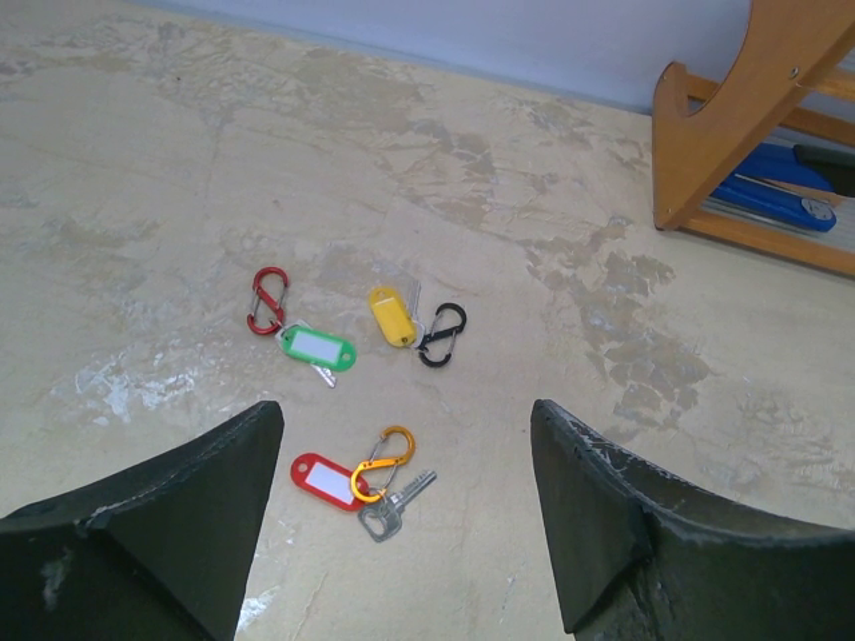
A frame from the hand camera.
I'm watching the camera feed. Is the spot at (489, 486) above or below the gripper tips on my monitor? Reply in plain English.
The spot at (489, 486) appears below the gripper tips in the picture.
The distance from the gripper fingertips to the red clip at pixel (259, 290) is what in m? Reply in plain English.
That's about 0.234 m.
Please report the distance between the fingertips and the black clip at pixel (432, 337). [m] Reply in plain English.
roughly 0.210 m
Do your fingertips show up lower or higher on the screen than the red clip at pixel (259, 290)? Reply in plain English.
The fingertips are lower in the image.
